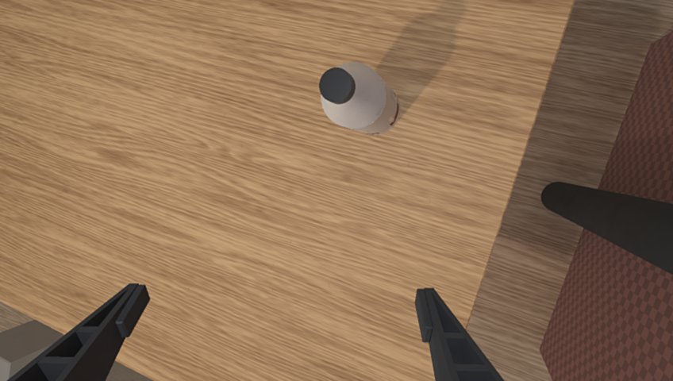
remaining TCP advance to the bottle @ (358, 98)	264 millimeters.
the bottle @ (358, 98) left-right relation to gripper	Right.
